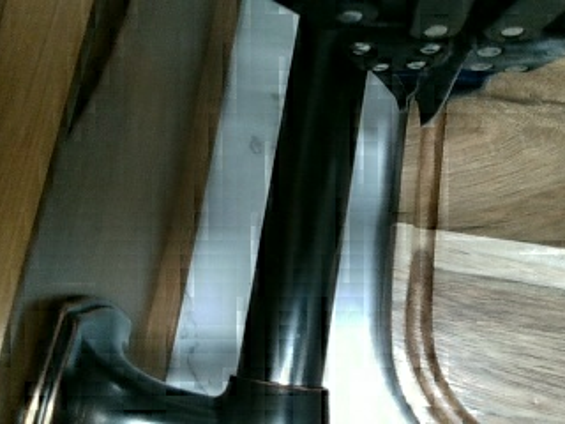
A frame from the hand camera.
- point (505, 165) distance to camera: 20.7 centimeters.
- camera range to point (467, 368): 19.2 centimeters.
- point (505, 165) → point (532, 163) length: 1.0 centimeters.
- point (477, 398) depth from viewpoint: 18.9 centimeters.
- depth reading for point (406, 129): 21.2 centimeters.
